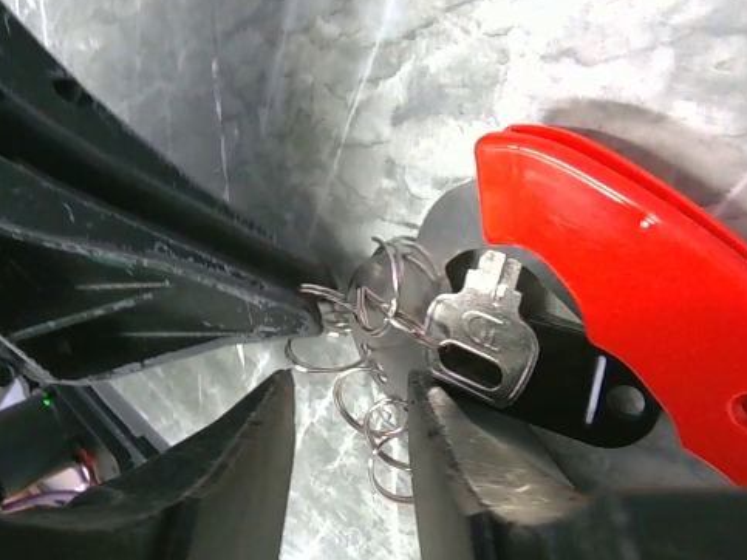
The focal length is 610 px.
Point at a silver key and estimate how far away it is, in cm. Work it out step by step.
Pixel: (484, 355)
Opposite edges: (435, 299), (537, 348)
Size in pixels = √((537 - 435)² + (348 - 299)²) = 113 px
True size ≈ 2.3 cm
Distance from the camera = focal length × true size / size in pixels = 610 × 2.3 / 113 = 12.4 cm
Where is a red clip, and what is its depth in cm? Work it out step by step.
Pixel: (741, 358)
Opposite edges: (623, 361), (732, 234)
Size in pixels = √((732 - 623)² + (361 - 234)²) = 167 px
True size ≈ 2.5 cm
Distance from the camera = focal length × true size / size in pixels = 610 × 2.5 / 167 = 9.1 cm
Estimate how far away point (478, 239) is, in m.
0.12
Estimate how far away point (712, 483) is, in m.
0.11
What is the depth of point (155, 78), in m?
0.20
